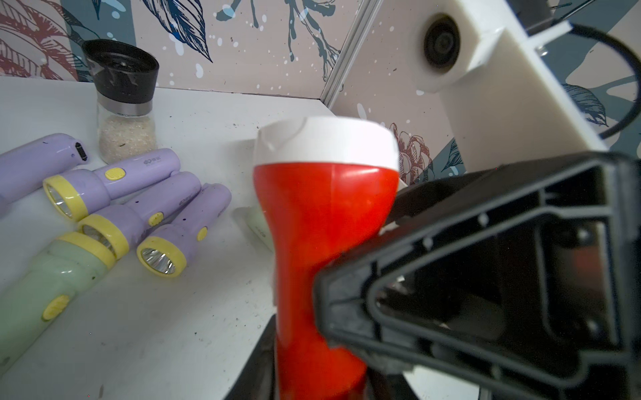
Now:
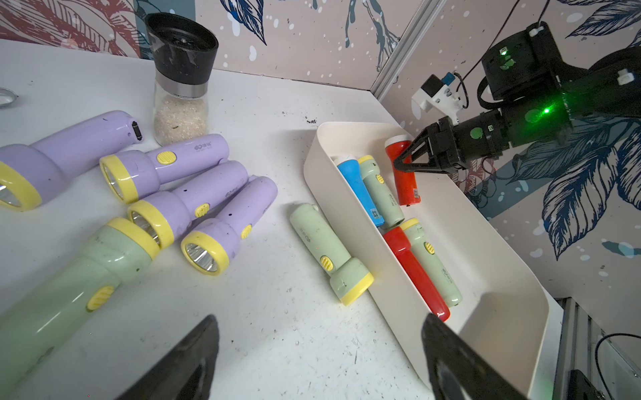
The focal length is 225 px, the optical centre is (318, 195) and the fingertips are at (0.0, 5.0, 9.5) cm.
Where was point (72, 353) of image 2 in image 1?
[31, 363]
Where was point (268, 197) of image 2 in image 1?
[222, 202]
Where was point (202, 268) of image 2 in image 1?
[159, 271]
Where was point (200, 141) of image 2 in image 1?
[149, 156]
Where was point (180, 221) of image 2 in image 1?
[134, 230]
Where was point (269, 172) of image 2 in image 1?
[223, 179]
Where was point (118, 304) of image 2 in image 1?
[75, 312]
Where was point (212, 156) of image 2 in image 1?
[163, 169]
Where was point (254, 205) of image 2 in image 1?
[208, 210]
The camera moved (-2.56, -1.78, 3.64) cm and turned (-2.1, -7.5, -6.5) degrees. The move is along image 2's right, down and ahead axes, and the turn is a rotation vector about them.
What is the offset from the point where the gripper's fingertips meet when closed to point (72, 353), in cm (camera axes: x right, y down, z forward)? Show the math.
Same point in image 1: (31, 363)
Lens distortion: small
Corrected for the turn = (31, 363) rotated by (2.1, 7.5, 6.5) degrees = (89, 302)
Shift in y = 302 - 353 = -51 px
Pixels from centre = 302 - 195 = 107 px
Depth = (focal length · move down - pixels from centre · move ahead) / shift = (225 · (-1.78) - 107 · 3.64) / (-51) = (-400.5 - 389.48) / (-51) = -789.98 / (-51) = 15.5 cm
Right of the camera ≈ -17.1 cm
Down from the camera ≈ 10.2 cm
Offset = (right, down, depth) - fingertips = (-17.1, 10.2, 15.5) - (0.0, 5.0, 9.5) = (-17.1, 5.2, 6.0) cm
Between the fingers? no
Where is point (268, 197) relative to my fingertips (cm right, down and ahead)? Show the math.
Same point in image 1: (222, 202)
Lens distortion: small
Corrected for the turn = (222, 202) rotated by (2.1, 7.5, 6.5) degrees = (255, 185)
Shift in x = 255 - 268 = -13 px
Pixels from centre = 255 - 318 = -63 px
Depth = (focal length · move right - pixels from centre · move ahead) / shift = (225 · (-2.56) - (-63) · 3.64) / (-13) = (-576 - (-229.32)) / (-13) = -346.68 / (-13) = 26.7 cm
Right of the camera = (x - centre x) · depth / focal length = (268 - 318) · 26.7 / 225 = -5.9 cm
Down from the camera = (y - centre y) · depth / focal length = (197 - 195) · 26.7 / 225 = 0.2 cm
Offset = (right, down, depth) - fingertips = (-5.9, 0.2, 26.7) - (0.0, 5.0, 9.5) = (-5.9, -4.8, 17.2) cm
Between the fingers? no
